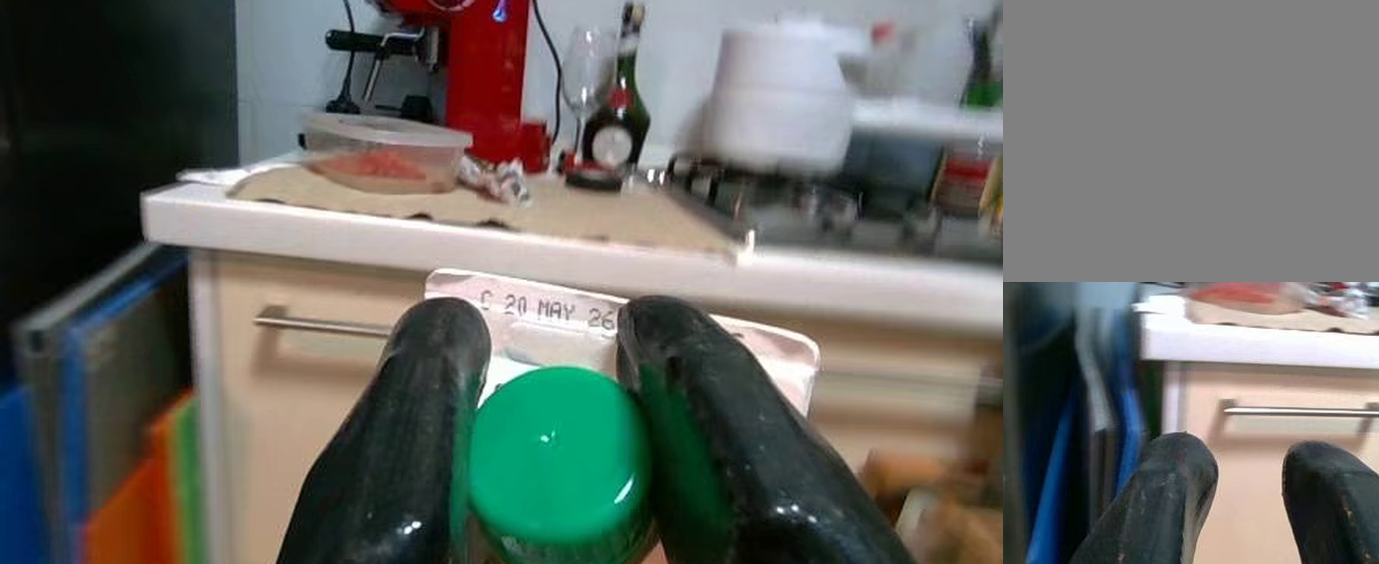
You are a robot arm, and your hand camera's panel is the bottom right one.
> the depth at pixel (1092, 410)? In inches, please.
About 17.2 inches.
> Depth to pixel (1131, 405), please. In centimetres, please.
About 45.2 centimetres.
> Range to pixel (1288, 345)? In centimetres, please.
About 48.2 centimetres.
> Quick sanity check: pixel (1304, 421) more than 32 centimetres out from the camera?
Yep.
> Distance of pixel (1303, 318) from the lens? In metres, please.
About 0.571 metres.
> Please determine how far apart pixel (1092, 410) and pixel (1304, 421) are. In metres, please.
About 0.242 metres.
